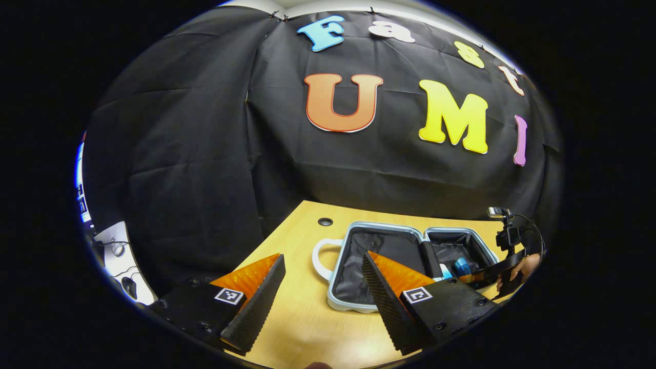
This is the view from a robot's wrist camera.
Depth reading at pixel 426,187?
roughly 547 millimetres
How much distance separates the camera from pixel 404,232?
roughly 407 millimetres
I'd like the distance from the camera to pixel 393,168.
roughly 562 millimetres
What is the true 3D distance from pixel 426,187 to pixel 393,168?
roughly 163 millimetres
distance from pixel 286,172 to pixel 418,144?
roughly 544 millimetres
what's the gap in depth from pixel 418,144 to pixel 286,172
roughly 163 millimetres
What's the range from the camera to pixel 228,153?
roughly 541 millimetres
